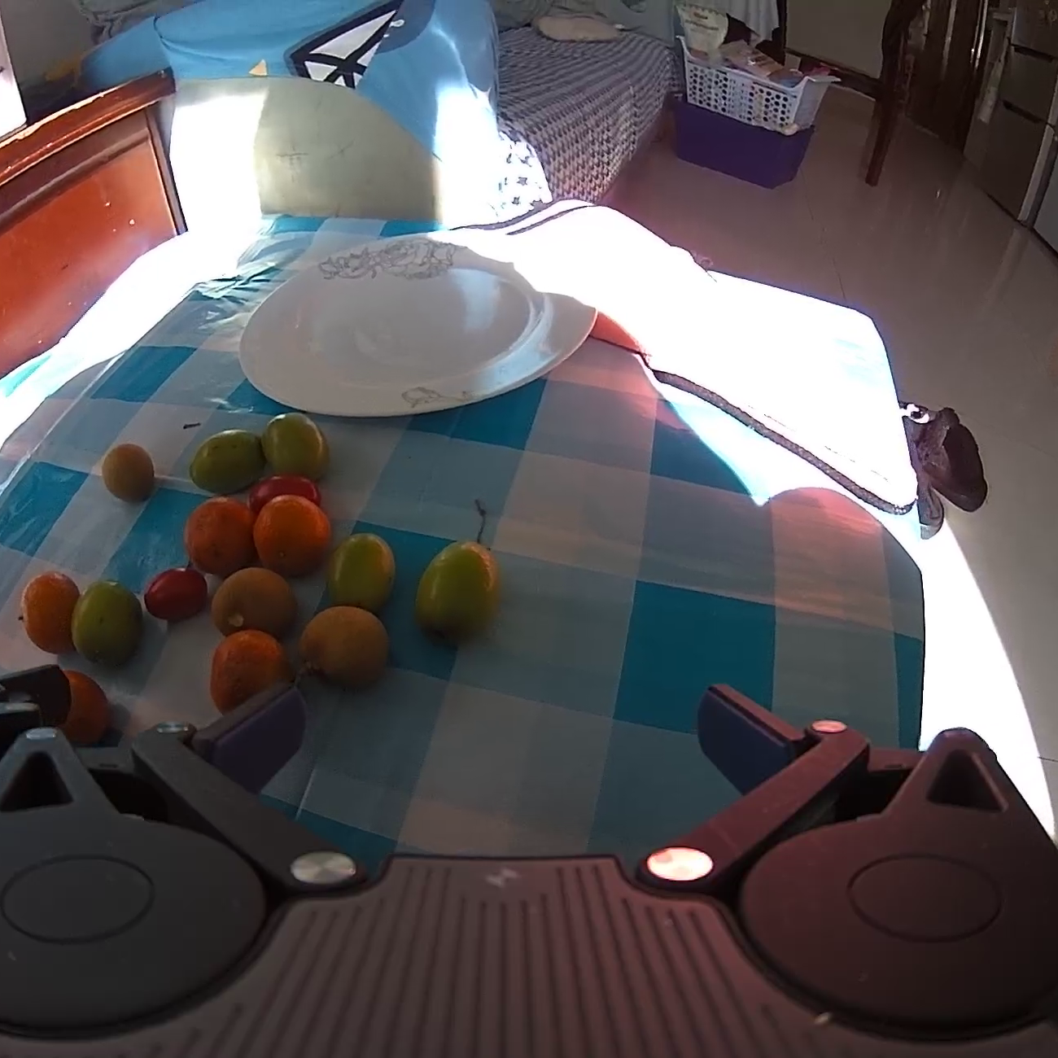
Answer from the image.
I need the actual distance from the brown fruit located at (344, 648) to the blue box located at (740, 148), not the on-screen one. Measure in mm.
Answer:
1788 mm
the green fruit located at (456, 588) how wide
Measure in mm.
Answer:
27 mm
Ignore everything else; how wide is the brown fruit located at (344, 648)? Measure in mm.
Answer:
29 mm
